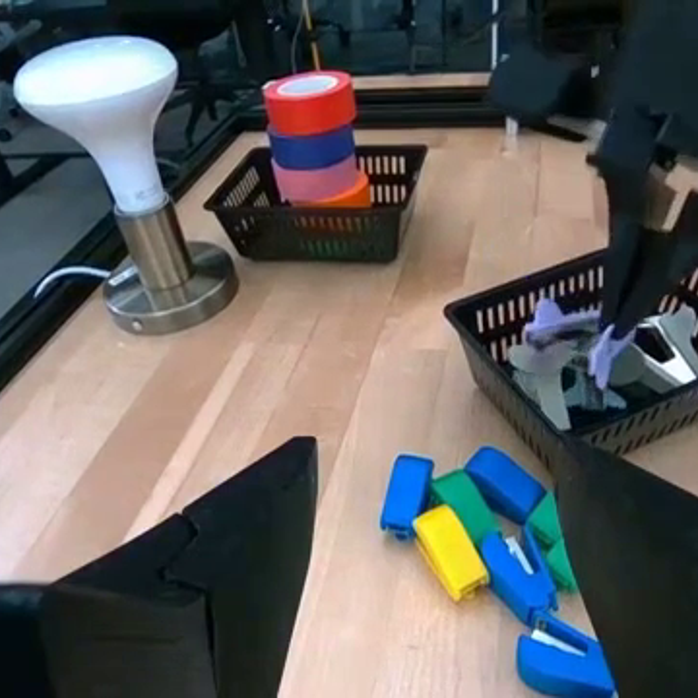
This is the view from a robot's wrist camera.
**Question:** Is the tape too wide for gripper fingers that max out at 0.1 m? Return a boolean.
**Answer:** False

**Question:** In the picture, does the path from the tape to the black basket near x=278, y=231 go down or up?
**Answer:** Down.

